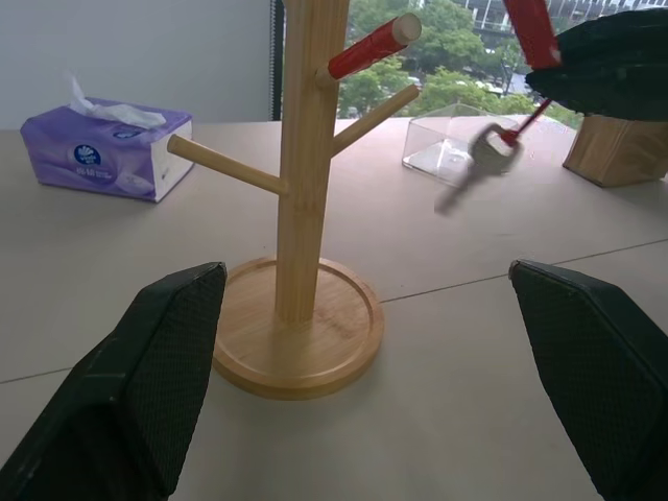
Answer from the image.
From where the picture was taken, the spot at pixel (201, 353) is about 0.08 m away.
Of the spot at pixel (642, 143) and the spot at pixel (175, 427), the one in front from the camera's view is the spot at pixel (175, 427).
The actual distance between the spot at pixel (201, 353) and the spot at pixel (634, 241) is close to 0.50 m.
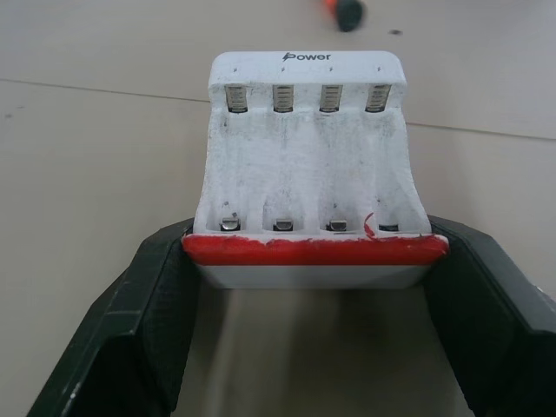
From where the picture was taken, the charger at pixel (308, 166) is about 0.09 m away.
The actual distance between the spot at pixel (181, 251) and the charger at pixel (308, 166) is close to 0.04 m.
